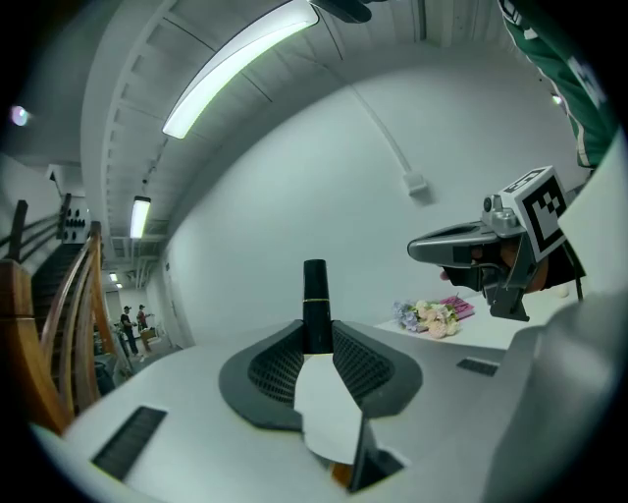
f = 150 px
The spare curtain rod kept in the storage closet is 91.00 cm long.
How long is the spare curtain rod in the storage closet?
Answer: 91.00 cm
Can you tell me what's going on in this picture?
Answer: A fisheye view shows a gripper holding a dark cylindrical object over a white surface, with another handheld gripper, a staircase and people in the background.
I wonder if the point located at (315,294) is further away from the camera than the spot at pixel (280,127). Yes or no?
Answer: No.
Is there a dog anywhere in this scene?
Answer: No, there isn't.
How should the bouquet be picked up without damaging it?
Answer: Grip it gently by the stems or wrapping so the petals aren't crushed.
